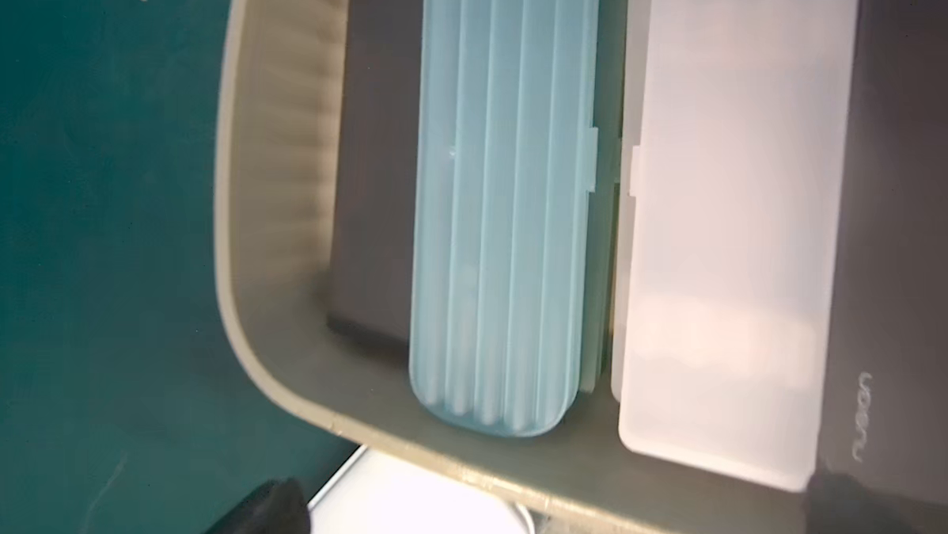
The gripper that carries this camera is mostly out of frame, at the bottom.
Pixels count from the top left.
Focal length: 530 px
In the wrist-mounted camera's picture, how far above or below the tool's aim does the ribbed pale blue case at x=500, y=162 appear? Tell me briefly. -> 6 mm up relative to the gripper axis.
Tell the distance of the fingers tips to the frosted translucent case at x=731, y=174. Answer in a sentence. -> The frosted translucent case at x=731, y=174 is 154 mm away.
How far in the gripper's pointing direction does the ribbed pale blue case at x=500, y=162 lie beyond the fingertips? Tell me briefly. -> About 155 mm, forward only.
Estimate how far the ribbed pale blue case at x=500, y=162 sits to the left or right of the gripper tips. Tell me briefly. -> Around 20 mm left.
